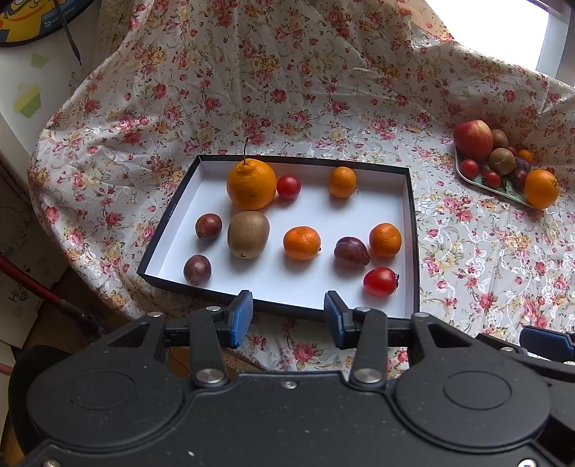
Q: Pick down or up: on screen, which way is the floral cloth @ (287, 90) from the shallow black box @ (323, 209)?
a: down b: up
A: b
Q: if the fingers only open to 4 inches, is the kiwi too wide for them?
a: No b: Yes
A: a
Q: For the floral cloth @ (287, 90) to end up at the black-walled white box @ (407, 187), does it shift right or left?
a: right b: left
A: a
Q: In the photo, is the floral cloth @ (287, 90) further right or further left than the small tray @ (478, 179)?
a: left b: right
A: a
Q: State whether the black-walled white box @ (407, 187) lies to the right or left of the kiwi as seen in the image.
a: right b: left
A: a
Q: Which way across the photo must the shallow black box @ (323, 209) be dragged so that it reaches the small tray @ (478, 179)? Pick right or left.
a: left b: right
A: b
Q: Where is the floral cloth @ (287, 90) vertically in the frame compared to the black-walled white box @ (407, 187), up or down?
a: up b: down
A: a
